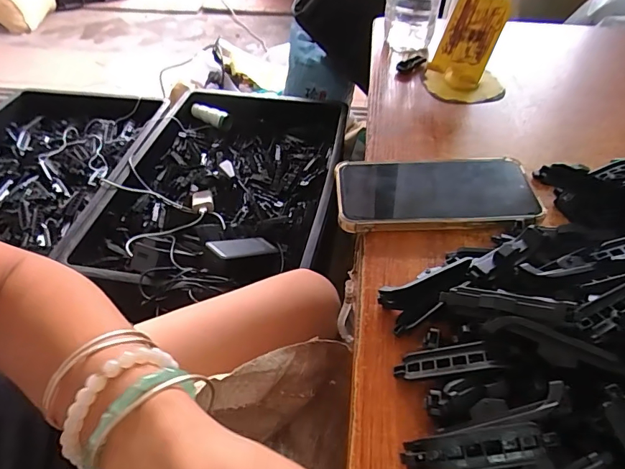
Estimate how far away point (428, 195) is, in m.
0.374
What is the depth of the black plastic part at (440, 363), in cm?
26.5
